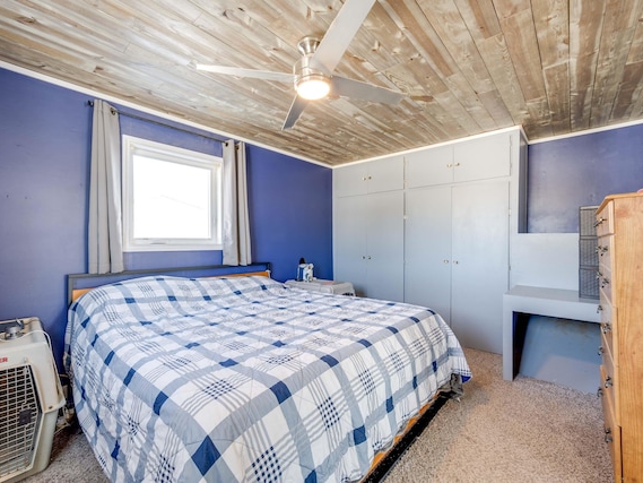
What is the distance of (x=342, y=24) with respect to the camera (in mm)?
1390

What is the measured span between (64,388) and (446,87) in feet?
12.1

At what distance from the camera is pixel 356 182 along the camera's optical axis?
181 inches

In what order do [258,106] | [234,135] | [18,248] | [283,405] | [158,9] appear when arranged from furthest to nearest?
[234,135] > [258,106] > [18,248] > [158,9] > [283,405]

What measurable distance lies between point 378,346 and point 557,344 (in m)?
2.06

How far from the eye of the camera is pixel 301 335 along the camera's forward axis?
1738 mm

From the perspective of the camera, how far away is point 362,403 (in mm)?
1424

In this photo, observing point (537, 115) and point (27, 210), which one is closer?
point (27, 210)

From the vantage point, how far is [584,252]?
2421mm

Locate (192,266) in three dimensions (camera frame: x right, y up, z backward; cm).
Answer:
(-132, -25, -304)

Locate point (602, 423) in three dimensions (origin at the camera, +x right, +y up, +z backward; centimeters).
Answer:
(186, -120, -205)

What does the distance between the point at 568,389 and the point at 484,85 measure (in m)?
2.56

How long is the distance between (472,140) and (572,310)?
79.5 inches

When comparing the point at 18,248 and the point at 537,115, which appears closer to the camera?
the point at 18,248

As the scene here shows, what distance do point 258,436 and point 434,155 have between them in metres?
3.65

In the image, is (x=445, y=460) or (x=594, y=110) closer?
(x=445, y=460)

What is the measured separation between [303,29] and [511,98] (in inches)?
75.6

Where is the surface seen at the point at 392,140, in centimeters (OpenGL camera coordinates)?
(85, 120, -365)

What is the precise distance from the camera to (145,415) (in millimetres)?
1095

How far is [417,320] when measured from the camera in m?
2.09

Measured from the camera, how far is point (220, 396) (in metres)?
1.06

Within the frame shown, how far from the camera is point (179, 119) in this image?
2.93m

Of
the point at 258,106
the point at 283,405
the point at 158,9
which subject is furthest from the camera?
the point at 258,106
